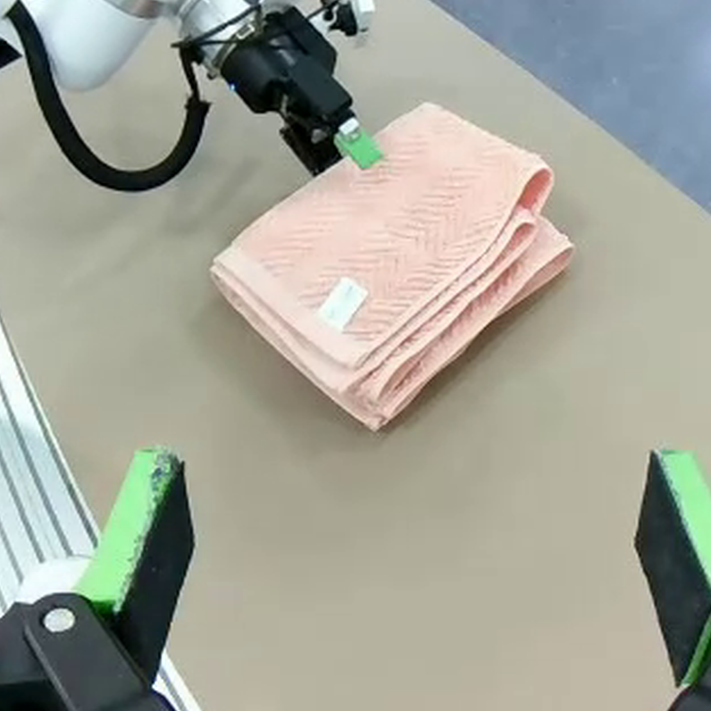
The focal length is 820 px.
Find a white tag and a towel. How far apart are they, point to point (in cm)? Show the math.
White tag: pixel (339, 303), depth ≈ 62.1 cm
Towel: pixel (375, 273), depth ≈ 63.6 cm
Gap across the image ≈ 3.5 cm
Depth gap = 63.6 − 62.1 = 1.5 cm
Distance = √(gap across the image² + depth gap²) = √(3.5² + 1.5²) = 3.8 cm
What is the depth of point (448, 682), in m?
0.497
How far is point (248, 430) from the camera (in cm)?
63.3
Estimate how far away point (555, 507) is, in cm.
57.0
